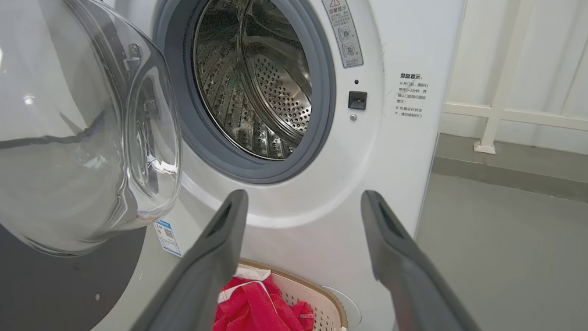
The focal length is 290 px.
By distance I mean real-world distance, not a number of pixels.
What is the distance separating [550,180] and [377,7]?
104.9 cm

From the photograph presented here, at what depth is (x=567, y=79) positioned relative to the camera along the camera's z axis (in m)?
0.976

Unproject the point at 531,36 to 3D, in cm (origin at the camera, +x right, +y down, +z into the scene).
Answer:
(84.1, -45.6, 98.6)

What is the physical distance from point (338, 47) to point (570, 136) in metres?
1.249

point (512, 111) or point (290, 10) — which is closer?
point (290, 10)

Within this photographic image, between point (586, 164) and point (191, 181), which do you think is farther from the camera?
point (586, 164)

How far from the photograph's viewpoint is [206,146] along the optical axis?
1.773 ft

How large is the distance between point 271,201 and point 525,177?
97.9cm

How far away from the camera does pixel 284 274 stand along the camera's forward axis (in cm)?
52.4

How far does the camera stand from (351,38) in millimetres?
334

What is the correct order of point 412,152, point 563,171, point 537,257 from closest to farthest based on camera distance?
point 412,152, point 537,257, point 563,171

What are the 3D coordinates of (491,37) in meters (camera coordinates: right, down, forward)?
(0.720, -0.468, 1.031)

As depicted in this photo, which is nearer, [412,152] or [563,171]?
[412,152]

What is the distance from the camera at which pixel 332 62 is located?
357mm

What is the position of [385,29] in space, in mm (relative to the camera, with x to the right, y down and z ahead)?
(95, -141, 298)

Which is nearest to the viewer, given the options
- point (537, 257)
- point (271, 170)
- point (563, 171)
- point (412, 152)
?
point (412, 152)

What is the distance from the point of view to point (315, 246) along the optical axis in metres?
0.472

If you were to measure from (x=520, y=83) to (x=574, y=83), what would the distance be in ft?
0.521

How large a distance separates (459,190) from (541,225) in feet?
0.857

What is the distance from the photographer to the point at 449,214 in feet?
2.944

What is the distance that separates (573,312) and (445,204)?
436 millimetres

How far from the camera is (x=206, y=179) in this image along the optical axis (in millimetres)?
564

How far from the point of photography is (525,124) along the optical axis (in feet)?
3.683
